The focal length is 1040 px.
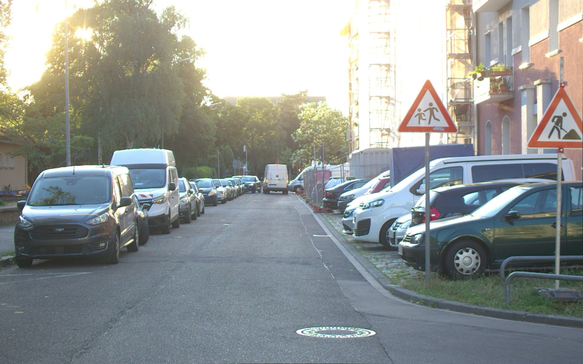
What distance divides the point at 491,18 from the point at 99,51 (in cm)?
2497

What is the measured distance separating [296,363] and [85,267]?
10158 mm

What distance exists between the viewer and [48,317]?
11675 millimetres

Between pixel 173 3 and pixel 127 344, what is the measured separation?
2262 inches

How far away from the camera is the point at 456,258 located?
14.9 m

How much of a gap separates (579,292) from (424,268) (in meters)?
3.45

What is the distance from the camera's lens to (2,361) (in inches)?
347

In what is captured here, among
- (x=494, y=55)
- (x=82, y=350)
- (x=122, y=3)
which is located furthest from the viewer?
(x=122, y=3)

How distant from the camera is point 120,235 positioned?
18200mm

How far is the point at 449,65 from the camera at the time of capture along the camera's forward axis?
1765 inches

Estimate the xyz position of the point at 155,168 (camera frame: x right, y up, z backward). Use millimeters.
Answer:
(-3826, 275, -29557)

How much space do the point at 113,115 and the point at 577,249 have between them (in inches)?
1992

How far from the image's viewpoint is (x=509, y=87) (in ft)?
121

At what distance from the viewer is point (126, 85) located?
60.6 metres

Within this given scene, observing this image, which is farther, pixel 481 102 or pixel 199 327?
pixel 481 102

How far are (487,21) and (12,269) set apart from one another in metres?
29.4

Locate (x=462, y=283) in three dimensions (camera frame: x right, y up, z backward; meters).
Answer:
(2.39, -1.45, -14.36)

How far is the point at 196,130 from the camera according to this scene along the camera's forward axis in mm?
76834

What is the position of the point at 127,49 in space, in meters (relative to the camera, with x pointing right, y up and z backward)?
(-9.21, 7.30, -59.11)

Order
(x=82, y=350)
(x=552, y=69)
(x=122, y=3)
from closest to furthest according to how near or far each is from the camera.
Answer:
(x=82, y=350)
(x=552, y=69)
(x=122, y=3)

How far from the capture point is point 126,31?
58.6 metres

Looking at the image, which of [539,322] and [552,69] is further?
[552,69]
